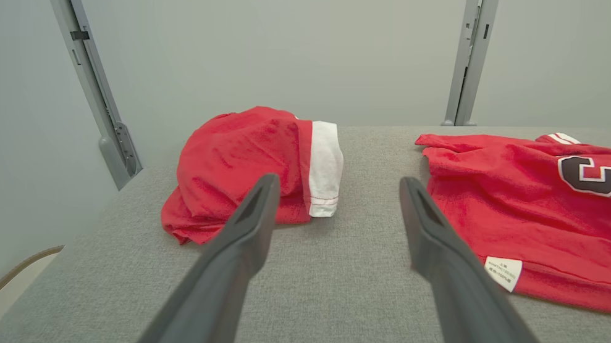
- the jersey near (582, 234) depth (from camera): 10.0 inches
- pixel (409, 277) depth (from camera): 9.5 inches
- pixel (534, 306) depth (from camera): 8.3 inches
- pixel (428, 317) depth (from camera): 8.4 inches
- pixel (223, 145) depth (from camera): 12.2 inches
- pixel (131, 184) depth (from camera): 16.4 inches
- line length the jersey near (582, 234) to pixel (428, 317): 7.0 inches
